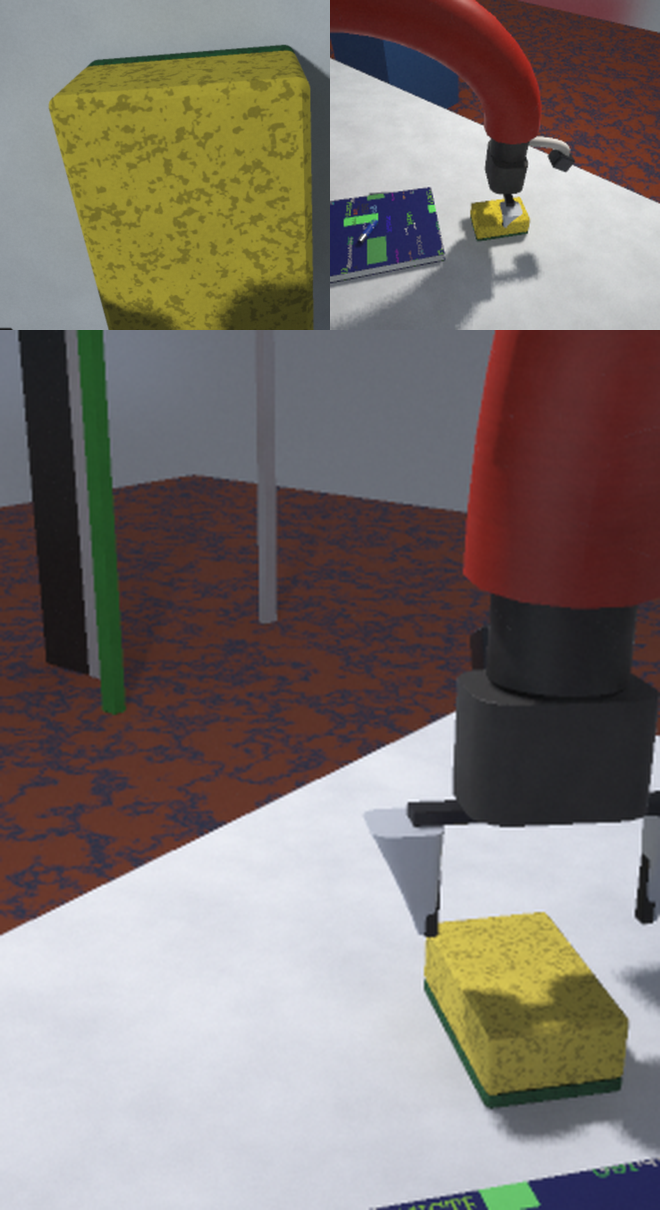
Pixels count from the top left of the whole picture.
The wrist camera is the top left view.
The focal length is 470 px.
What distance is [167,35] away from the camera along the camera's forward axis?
131 mm

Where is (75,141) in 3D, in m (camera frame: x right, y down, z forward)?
(-0.020, -0.005, 0.110)

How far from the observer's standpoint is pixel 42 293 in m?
0.179

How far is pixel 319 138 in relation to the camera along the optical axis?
13.8cm

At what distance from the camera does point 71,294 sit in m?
0.178

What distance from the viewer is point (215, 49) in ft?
0.430

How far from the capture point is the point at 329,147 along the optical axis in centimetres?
13.9

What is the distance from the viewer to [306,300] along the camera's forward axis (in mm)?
123

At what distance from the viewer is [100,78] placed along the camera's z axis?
117 millimetres
